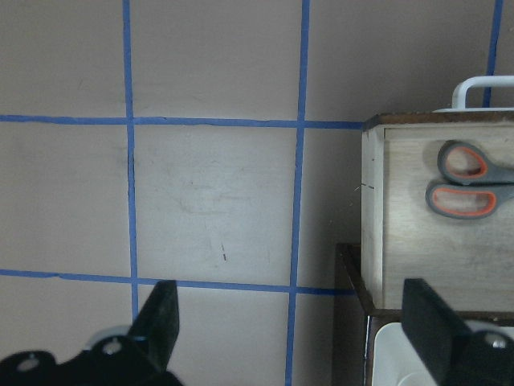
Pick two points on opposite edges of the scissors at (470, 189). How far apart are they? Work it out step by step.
Real size ≈ 6.9 cm
Endpoints: (461, 218), (483, 154)
Apparent size = √((483 - 461)² + (218 - 154)²) = 68 px
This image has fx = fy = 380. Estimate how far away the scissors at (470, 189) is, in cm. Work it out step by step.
Depth = focal length × real size / apparent size = 380 × 6.9 / 68 = 38.6 cm
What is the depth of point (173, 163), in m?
0.532
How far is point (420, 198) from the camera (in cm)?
39.4
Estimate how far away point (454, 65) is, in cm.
48.3
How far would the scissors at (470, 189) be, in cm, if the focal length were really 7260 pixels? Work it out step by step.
Depth = focal length × real size / apparent size = 7260 × 6.9 / 68 = 736.7 cm
